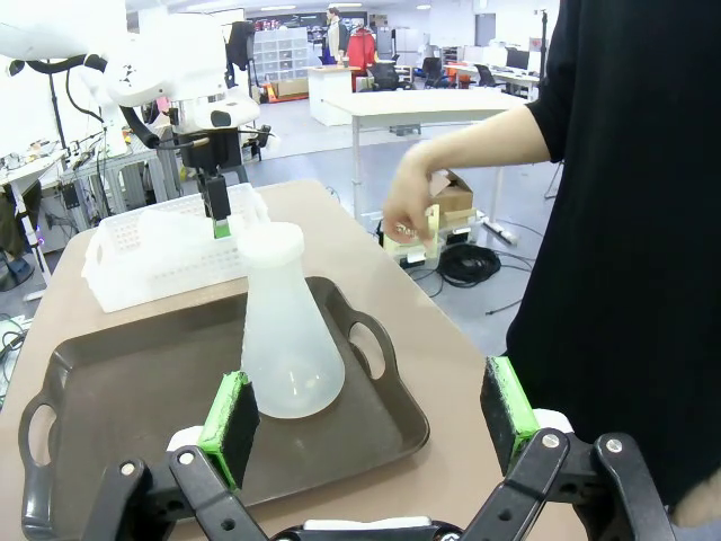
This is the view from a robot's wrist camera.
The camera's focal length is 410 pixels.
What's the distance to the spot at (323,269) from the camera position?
Roughly 59.5cm

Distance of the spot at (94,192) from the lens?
Roughly 206.9cm

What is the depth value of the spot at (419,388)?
Roughly 40.2cm

